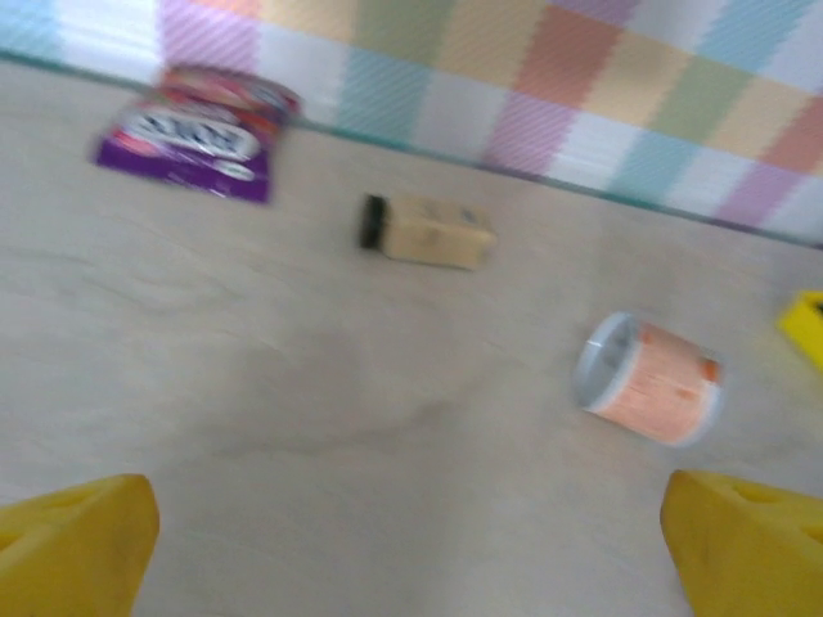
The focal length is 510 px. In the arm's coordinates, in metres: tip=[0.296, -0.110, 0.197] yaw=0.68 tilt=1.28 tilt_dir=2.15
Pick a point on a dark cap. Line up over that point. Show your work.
Dark cap: at (373, 223)
Going straight down, the gripper lands: below the picture
Offset right in the picture ≈ 0.021 m
Offset up in the picture ≈ 0.289 m
Picture right, in the arm's axes = (cos(yaw), sin(yaw)) = (cos(0.68), sin(0.68)) = (0.778, 0.629)
Picture up, in the arm's axes = (-sin(yaw), cos(yaw)) = (-0.629, 0.778)
Move = offset right × picture right + offset up × picture up = 0.021 × (0.778, 0.629) + 0.289 × (-0.629, 0.778) = (-0.165, 0.238) m
Target = tip + move = (0.296, -0.110) + (-0.165, 0.238) = (0.131, 0.128) m
Length of the move = √((-0.165)² + 0.238²) = 0.290 m
Lined up already (within 0.02 m)? 0.290 ≥ 0.02, so no
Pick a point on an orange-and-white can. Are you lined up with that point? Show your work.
Orange-and-white can: at (650, 379)
Going straight down, the gripper lands: below the picture
Offset right in the picture ≈ 0.200 m
Offset up in the picture ≈ 0.155 m
Picture right, in the arm's axes = (cos(yaw), sin(yaw)) = (cos(0.68), sin(0.68)) = (0.778, 0.629)
Picture up, in the arm's axes = (-sin(yaw), cos(yaw)) = (-0.629, 0.778)
Move = offset right × picture right + offset up × picture up = 0.200 × (0.778, 0.629) + 0.155 × (-0.629, 0.778) = (0.058, 0.246) m
Target = tip + move = (0.296, -0.110) + (0.058, 0.246) = (0.354, 0.136) m
Length of the move = √(0.058² + 0.246²) = 0.253 m
Lined up (within 0.02 m)? 0.253 ≥ 0.02, so no
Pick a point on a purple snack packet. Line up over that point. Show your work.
Purple snack packet: at (193, 122)
Going straight down, the gripper lands: below the picture
Offset right in the picture ≈ -0.137 m
Offset up in the picture ≈ 0.364 m
Picture right, in the arm's axes = (cos(yaw), sin(yaw)) = (cos(0.68), sin(0.68)) = (0.778, 0.629)
Picture up, in the arm's axes = (-sin(yaw), cos(yaw)) = (-0.629, 0.778)
Move = offset right × picture right + offset up × picture up = -0.137 × (0.778, 0.629) + 0.364 × (-0.629, 0.778) = (-0.336, 0.197) m
Target = tip + move = (0.296, -0.110) + (-0.336, 0.197) = (-0.040, 0.087) m
Length of the move = √((-0.336)² + 0.197²) = 0.389 m
Lined up already (within 0.02 m)? 0.389 ≥ 0.02, so no
